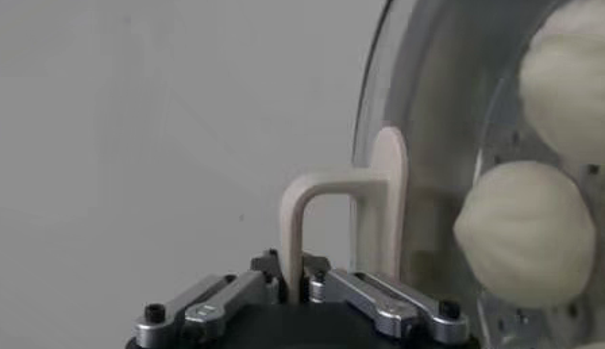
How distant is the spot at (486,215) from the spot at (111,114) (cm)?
42.2cm
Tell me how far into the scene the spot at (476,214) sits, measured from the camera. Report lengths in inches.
It's about 10.6in away.
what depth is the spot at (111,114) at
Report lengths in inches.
The spot at (111,114) sits about 19.8in away.
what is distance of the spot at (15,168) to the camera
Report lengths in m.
0.504m, roughly.
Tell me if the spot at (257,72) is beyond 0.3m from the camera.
yep
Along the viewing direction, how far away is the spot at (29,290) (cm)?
Estimated at 52.9cm.
